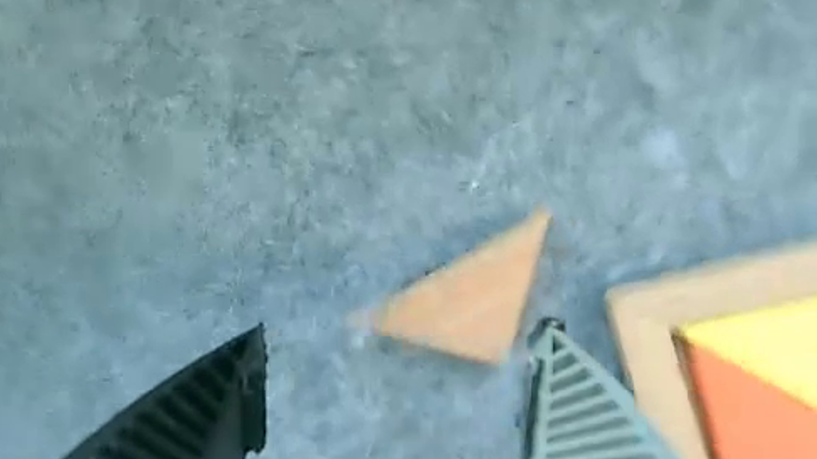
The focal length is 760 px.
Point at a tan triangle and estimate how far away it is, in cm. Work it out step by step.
Position in the image: (466, 301)
Edges: (449, 264), (504, 359)
Apparent span = √((504 − 449)² + (359 − 264)²) = 110 px
Actual span ≈ 2.4 cm
Distance = focal length × actual span ÷ apparent span = 760 × 2.4 ÷ 110 = 16.6 cm
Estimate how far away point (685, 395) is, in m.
0.154
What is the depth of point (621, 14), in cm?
15.7
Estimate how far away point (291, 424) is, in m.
0.179
